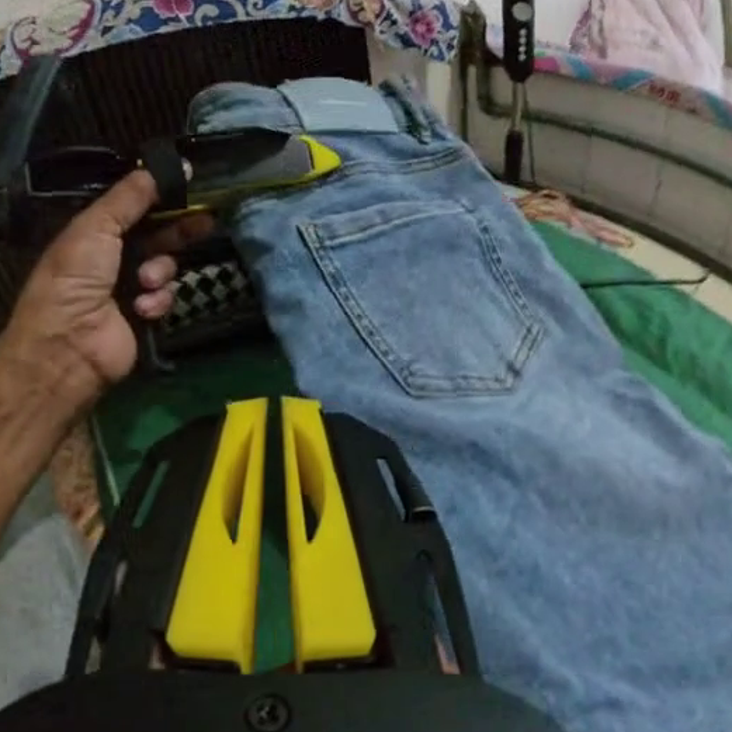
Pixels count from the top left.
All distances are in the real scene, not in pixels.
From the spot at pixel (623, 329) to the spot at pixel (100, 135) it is 122.5 centimeters.
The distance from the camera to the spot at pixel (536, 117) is 143.5 centimeters.
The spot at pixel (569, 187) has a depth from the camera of 148.0 centimeters.
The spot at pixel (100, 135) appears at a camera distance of 77.9 centimeters.
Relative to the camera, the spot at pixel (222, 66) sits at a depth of 88.7 centimeters.
